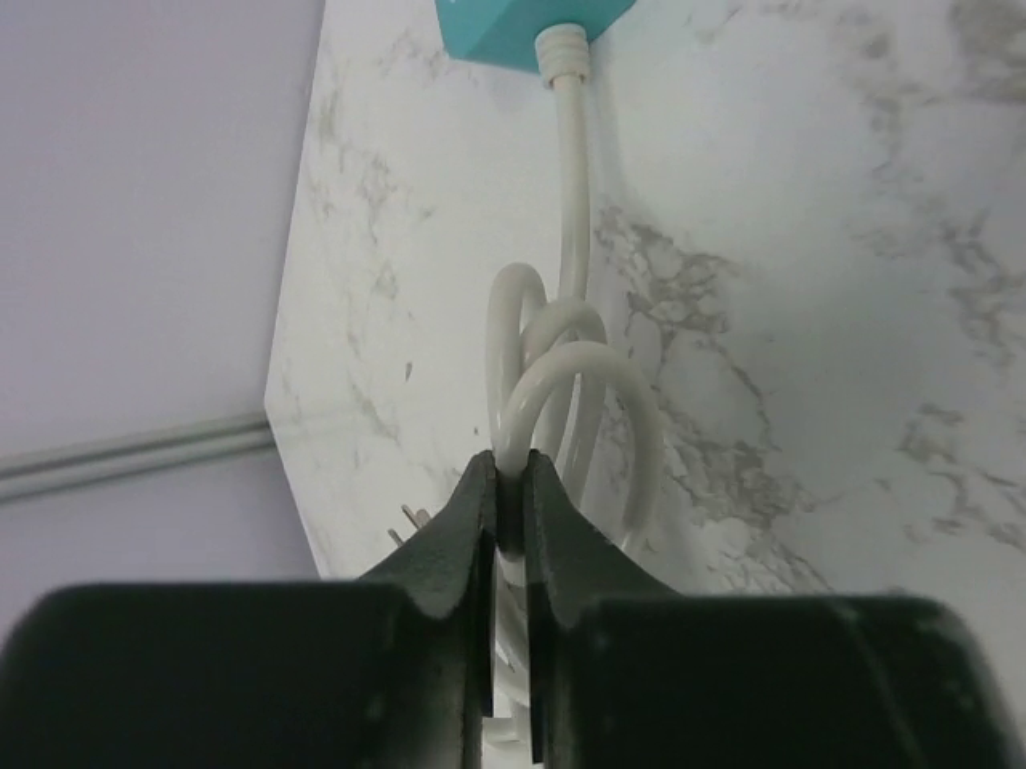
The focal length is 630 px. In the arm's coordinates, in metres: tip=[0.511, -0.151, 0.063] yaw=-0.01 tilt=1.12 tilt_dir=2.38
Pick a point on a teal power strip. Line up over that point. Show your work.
Teal power strip: at (483, 31)
Spot straight below the gripper: (579, 450)
Gap right in the image: about -0.027 m
Gap up in the image: about 0.103 m
Image right, in the arm's axes = (cos(yaw), sin(yaw)) = (cos(-0.01), sin(-0.01)) = (1.000, -0.010)
Image up, in the arm's axes = (-sin(yaw), cos(yaw)) = (0.010, 1.000)
Move = gap right * image right + gap up * image up = -0.027 * (1.000, -0.010) + 0.103 * (0.010, 1.000) = (-0.026, 0.103) m
New position = tip + move = (0.511, -0.151) + (-0.026, 0.103) = (0.485, -0.048) m
Length of the move = sqrt((-0.026)^2 + 0.103^2) = 0.106 m
Lined up already (within 0.02 m)? 0.106 >= 0.02, so no
